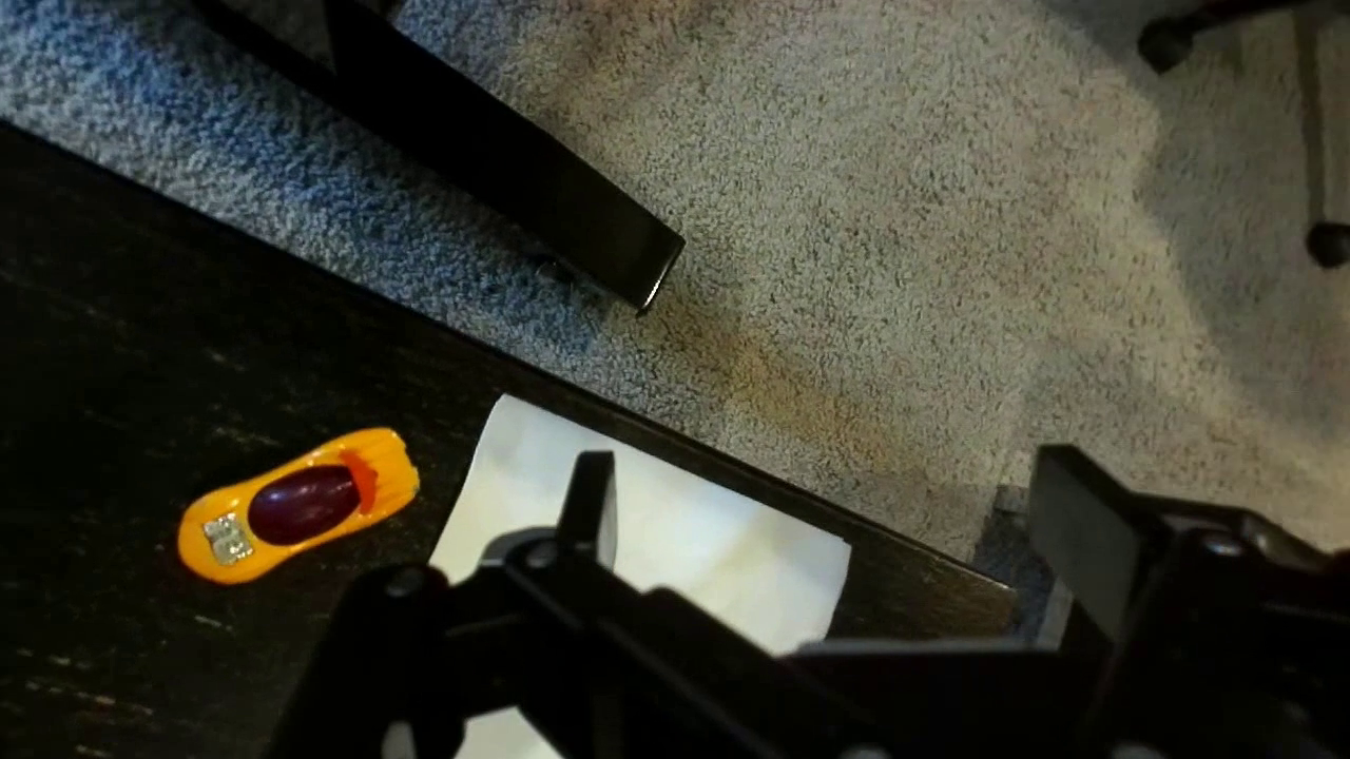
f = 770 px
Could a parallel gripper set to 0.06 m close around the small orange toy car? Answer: yes
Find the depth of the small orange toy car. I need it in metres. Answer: roughly 0.250 m
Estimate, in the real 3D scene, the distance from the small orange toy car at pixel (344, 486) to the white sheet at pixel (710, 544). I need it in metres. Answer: roughly 0.140 m
